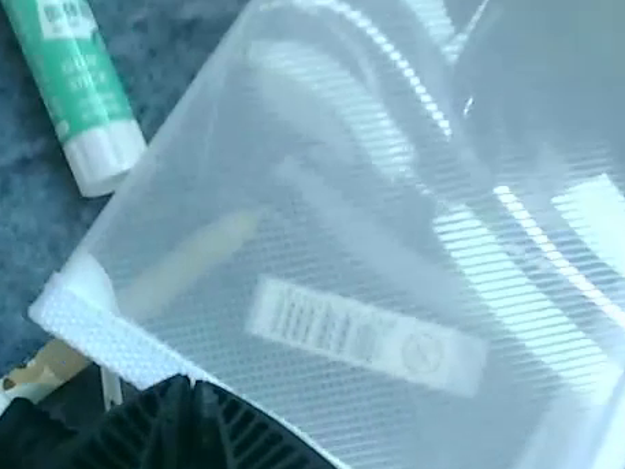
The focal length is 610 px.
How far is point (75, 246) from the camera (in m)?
0.16
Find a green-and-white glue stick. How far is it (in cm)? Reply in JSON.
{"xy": [47, 7], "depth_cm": 15.1}
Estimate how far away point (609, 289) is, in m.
0.17
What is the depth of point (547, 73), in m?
0.17
